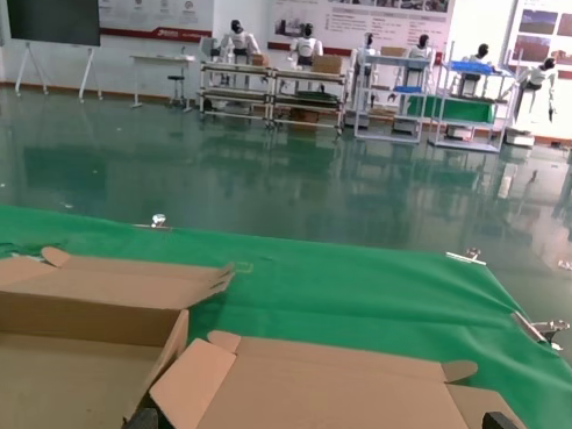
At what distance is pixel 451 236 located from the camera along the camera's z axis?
3.106 meters

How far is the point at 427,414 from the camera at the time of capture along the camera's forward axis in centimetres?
40.0

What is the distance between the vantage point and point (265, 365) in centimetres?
47.0

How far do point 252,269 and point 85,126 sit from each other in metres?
4.911

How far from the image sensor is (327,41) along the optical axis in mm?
6009

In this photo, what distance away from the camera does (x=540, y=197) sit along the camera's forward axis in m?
4.101

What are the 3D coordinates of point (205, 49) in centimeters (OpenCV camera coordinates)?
(-101.9, -208.3, 581.2)

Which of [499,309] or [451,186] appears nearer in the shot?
[499,309]

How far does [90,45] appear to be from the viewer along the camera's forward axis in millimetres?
6006

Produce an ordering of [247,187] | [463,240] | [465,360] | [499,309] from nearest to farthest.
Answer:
[465,360] < [499,309] < [463,240] < [247,187]

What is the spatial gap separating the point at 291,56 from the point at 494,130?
2.765m

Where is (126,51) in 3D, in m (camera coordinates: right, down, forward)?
(-2.128, -2.166, 6.129)

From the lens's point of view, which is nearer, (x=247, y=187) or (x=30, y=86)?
(x=247, y=187)

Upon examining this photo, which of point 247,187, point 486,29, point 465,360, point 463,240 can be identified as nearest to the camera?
point 465,360

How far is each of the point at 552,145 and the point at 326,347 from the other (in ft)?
22.022

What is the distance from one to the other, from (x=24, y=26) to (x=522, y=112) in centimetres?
652.4

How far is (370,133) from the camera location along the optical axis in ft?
18.548

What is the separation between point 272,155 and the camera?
4.686 m

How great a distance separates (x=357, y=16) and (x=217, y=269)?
232.54 inches

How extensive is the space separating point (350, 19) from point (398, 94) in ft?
3.886

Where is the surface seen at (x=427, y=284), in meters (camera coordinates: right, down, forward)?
(0.224, 0.111, 0.715)

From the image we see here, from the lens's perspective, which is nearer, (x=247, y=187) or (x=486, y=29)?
(x=247, y=187)

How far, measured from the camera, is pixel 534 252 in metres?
2.940
